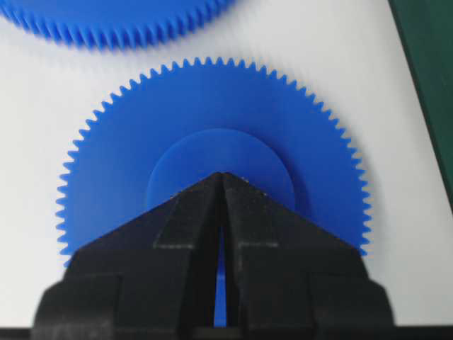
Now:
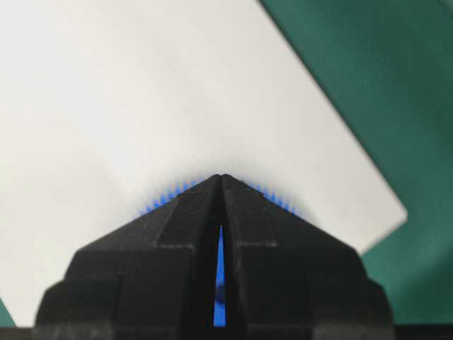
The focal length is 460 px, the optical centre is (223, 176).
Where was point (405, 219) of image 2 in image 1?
out of view
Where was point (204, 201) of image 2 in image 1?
on the gripper
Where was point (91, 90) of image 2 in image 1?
out of view
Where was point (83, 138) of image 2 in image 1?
out of view
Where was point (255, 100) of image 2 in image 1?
out of view
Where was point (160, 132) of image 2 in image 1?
out of view
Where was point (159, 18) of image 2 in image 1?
out of view
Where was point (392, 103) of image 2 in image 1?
out of view
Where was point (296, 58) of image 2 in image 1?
out of view
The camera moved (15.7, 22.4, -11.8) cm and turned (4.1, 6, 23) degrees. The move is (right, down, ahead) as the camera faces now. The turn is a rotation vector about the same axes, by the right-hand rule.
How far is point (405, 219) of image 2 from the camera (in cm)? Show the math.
In image 1: out of view, so can't triangulate
Estimated depth ≈ 29.5 cm
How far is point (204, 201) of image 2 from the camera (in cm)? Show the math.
In image 1: it moves with the camera, so can't triangulate
Estimated depth ≈ 11.8 cm
